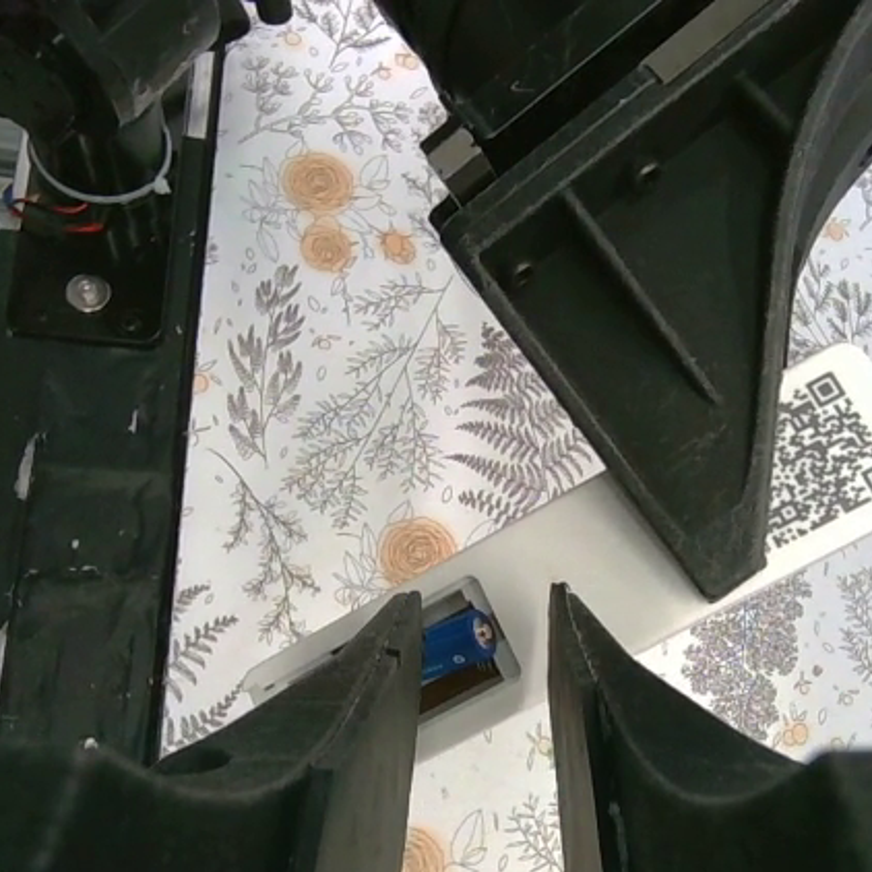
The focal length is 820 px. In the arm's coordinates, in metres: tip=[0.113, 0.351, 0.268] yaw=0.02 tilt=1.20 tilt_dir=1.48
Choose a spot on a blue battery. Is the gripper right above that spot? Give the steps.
Blue battery: pixel (457, 641)
Where the gripper would land: (466, 622)
Error right in the picture ≈ -0.001 m
Error up in the picture ≈ -0.003 m
Picture right, in the arm's axes = (cos(yaw), sin(yaw)) = (cos(0.02), sin(0.02)) = (1.000, 0.020)
Picture up, in the arm's axes = (-sin(yaw), cos(yaw)) = (-0.020, 1.000)
Move = error right * picture right + error up * picture up = -0.001 * (1.000, 0.020) + (-0.003) * (-0.020, 1.000) = (-0.001, -0.003) m
Goal = tip + move = (0.113, 0.351) + (-0.001, -0.003) = (0.112, 0.348) m
Distance to move = sqrt((-0.001)^2 + (-0.003)^2) = 0.003 m
Lined up (within 0.02 m)? 0.003 < 0.02, so yes
